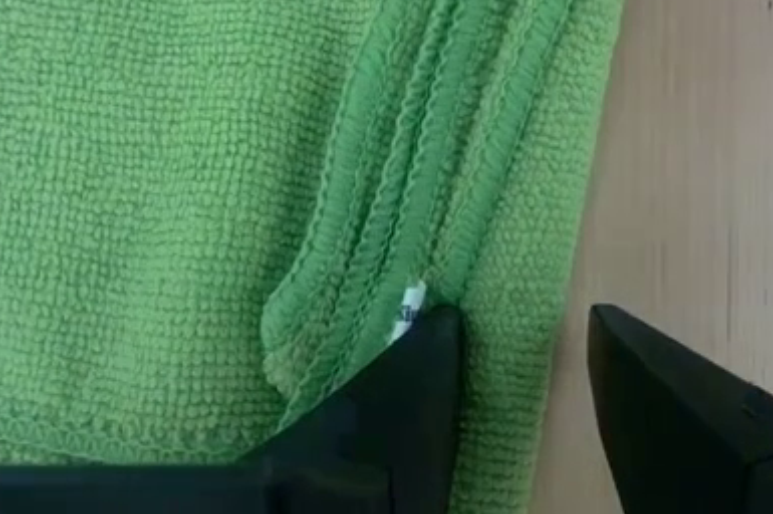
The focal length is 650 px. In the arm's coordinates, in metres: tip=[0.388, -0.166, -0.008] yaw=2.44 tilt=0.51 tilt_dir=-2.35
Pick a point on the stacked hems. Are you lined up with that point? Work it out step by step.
Stacked hems: at (382, 286)
Going straight down, the gripper lands at: (517, 337)
Gap right in the image: about -0.023 m
Gap up in the image: about 0.009 m
Image right, in the arm's axes = (cos(yaw), sin(yaw)) = (cos(2.44), sin(2.44)) = (-0.764, 0.645)
Image up, in the arm's axes = (-sin(yaw), cos(yaw)) = (-0.645, -0.764)
Move = gap right * image right + gap up * image up = -0.023 * (-0.764, 0.645) + 0.009 * (-0.645, -0.764) = (0.012, -0.022) m
New position = tip + move = (0.388, -0.166) + (0.012, -0.022) = (0.400, -0.188) m
Length of the move = sqrt(0.012^2 + (-0.022)^2) = 0.025 m
Lined up (within 0.02 m)? 0.025 >= 0.02, so no
